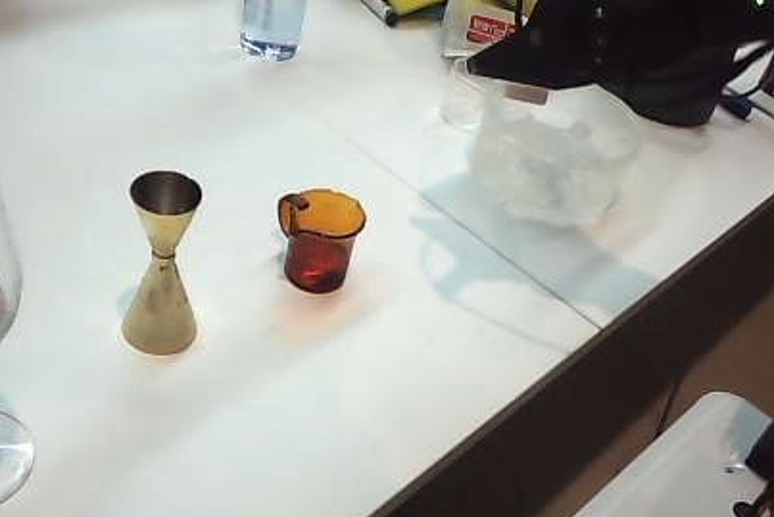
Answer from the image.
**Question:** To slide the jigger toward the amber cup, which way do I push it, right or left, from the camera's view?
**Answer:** right

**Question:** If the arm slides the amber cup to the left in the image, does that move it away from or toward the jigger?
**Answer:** toward

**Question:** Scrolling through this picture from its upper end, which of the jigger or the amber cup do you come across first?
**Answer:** the amber cup

